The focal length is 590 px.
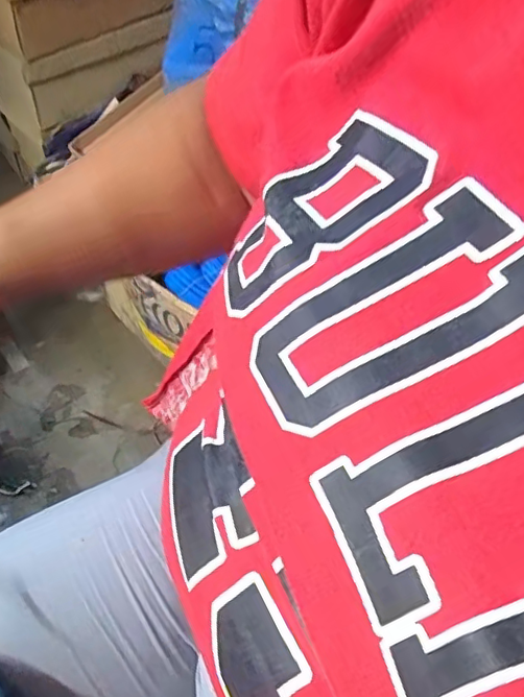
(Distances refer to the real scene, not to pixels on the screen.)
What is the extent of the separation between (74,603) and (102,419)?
2.007 feet

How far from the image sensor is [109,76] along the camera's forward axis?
1038mm

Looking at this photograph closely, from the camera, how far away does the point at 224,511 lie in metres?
0.227

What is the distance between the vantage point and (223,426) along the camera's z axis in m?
0.254

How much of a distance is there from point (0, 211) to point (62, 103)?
73.8cm

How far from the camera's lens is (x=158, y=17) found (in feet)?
3.417

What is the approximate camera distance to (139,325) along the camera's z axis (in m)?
0.902

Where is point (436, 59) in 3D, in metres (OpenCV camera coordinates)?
(0.046, -0.076, 0.186)

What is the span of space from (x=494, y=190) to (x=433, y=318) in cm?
3.6

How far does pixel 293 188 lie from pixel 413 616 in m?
0.139

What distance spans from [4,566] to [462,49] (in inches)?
11.93

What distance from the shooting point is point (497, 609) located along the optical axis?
0.134 meters

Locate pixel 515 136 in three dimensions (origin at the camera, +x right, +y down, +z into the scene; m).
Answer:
(0.063, -0.052, 0.173)

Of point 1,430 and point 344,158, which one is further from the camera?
point 1,430

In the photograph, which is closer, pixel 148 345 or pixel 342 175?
pixel 342 175

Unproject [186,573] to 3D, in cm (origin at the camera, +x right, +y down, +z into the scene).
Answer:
(-3.3, 9.7, 24.0)

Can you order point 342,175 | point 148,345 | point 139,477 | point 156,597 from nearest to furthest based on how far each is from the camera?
point 342,175, point 156,597, point 139,477, point 148,345

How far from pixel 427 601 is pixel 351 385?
0.061 meters

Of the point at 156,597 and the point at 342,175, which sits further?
the point at 156,597

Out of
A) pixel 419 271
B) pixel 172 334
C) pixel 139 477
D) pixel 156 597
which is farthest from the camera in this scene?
pixel 172 334

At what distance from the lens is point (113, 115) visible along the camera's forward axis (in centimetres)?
105.0

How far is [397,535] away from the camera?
6.03 inches

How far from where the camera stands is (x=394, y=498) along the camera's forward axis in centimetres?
15.6
